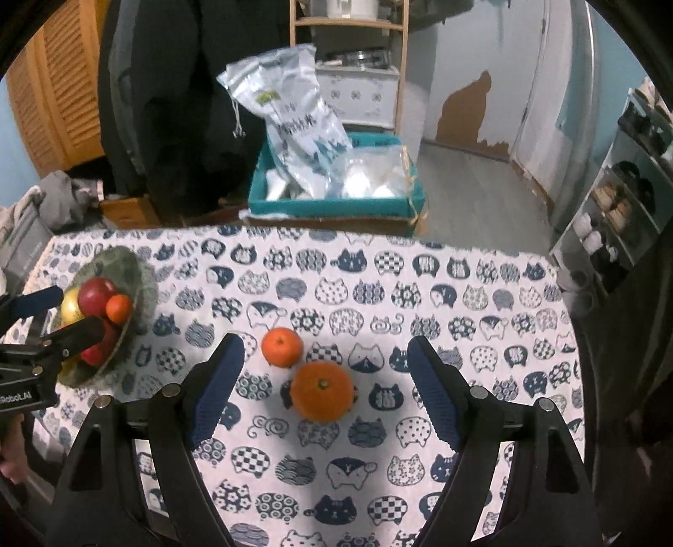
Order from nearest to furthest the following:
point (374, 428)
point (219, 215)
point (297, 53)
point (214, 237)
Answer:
1. point (374, 428)
2. point (214, 237)
3. point (297, 53)
4. point (219, 215)

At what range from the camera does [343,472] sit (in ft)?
0.667

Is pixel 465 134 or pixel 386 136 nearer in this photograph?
pixel 386 136

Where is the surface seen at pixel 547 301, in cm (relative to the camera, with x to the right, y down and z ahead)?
(34.1, 4.4, 28.7)

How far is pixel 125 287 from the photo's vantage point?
1.132 feet

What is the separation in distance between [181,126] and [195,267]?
383 millimetres

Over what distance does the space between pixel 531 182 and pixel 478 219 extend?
0.739 meters

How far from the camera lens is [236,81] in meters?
0.368

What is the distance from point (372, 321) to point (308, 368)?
4.47 inches

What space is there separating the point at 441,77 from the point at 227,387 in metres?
1.623

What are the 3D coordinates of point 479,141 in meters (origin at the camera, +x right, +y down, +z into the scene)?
(0.994, -0.844, 1.306)

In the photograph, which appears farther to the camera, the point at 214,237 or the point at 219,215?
the point at 219,215

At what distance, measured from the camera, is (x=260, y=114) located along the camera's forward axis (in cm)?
42.0

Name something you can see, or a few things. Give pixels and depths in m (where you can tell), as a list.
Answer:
- teal box (328, 206): 0.475 m
- shoe rack (609, 210)

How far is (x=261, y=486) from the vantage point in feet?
0.618

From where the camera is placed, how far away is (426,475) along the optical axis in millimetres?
194

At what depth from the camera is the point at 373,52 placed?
546 millimetres

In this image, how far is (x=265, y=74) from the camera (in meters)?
0.391
